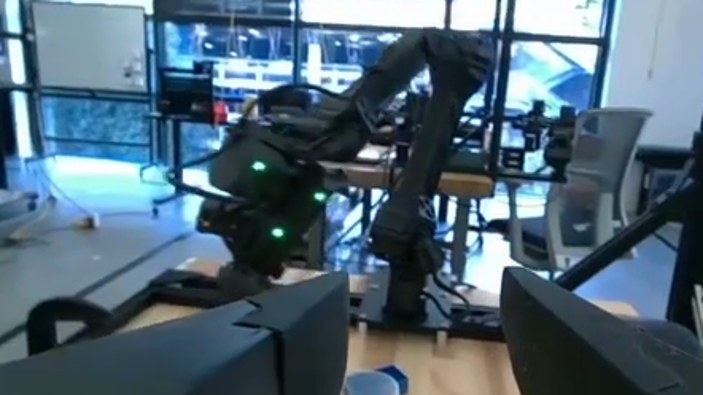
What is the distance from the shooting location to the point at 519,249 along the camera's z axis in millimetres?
2202

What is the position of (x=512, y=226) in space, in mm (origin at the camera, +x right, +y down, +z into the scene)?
(725, 132, 2270)

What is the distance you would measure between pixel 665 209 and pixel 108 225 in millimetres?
3792

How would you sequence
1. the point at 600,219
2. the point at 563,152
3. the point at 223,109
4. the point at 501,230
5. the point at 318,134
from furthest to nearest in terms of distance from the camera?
1. the point at 223,109
2. the point at 501,230
3. the point at 600,219
4. the point at 563,152
5. the point at 318,134

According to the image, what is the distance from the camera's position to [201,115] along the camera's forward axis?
13.716ft

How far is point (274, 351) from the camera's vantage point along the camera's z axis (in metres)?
0.07

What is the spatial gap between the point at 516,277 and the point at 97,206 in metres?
4.45

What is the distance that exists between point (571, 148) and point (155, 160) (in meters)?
3.81

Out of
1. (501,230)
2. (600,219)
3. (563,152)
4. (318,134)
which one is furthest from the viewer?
(501,230)

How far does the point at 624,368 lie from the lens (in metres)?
0.06

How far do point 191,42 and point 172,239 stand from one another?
1.94 meters

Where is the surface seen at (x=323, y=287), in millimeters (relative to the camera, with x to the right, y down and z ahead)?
(-5, 16, 95)

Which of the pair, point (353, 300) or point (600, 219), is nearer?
point (353, 300)

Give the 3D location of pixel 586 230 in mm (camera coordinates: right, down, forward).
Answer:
(1024, 142, 2188)

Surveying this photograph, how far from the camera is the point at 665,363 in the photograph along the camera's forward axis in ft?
0.20

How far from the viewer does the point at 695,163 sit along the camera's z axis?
2.009 feet

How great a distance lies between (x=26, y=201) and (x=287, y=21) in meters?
2.41

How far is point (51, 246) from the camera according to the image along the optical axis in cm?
333.2

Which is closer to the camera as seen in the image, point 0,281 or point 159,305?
point 159,305

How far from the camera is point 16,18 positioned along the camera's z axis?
14.681 ft

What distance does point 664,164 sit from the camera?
391.5 cm

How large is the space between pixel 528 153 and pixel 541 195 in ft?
0.66
